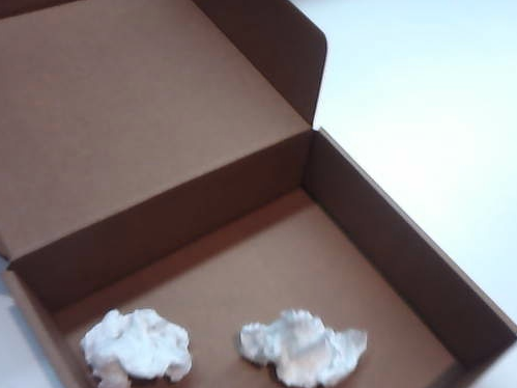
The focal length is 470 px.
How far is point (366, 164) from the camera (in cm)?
38.8
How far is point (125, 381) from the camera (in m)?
0.252
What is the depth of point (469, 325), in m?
0.286
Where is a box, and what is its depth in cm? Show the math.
Location: (158, 172)
Edges: (36, 333), (331, 138)
Apparent size = sqrt((331 - 36)^2 + (333 - 138)^2) = 354 px
True size: about 20.1 cm
Depth = focal length * true size / apparent size = 470 * 20.1 / 354 = 26.7 cm
